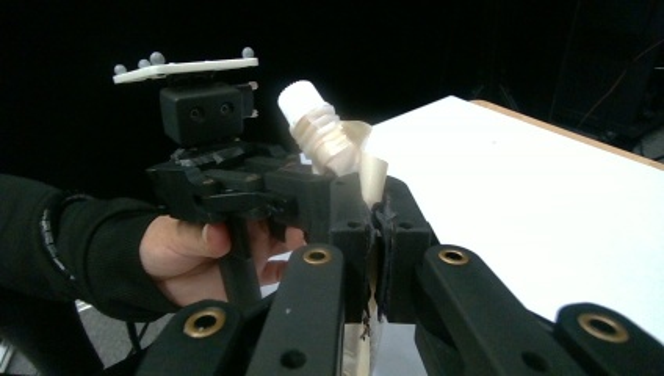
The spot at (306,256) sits 7.1 cm from the camera.
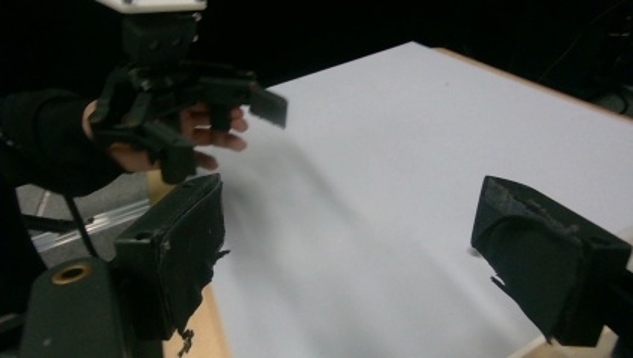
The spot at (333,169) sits 38.8 cm from the camera.
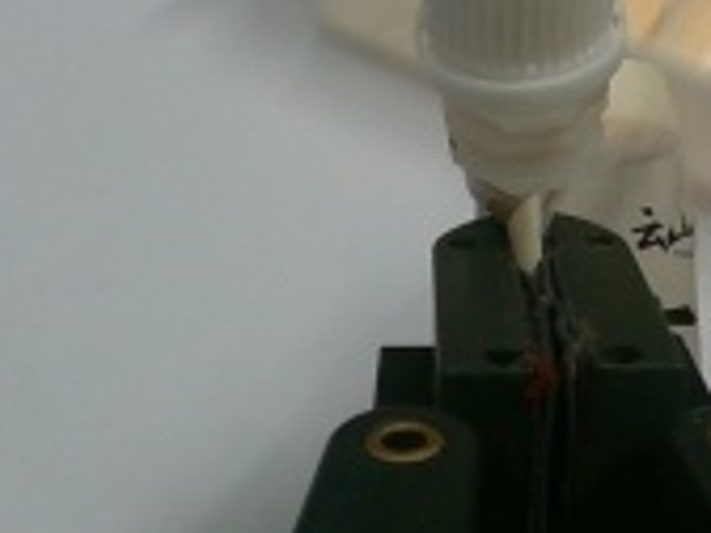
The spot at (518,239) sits 9.7 cm from the camera.
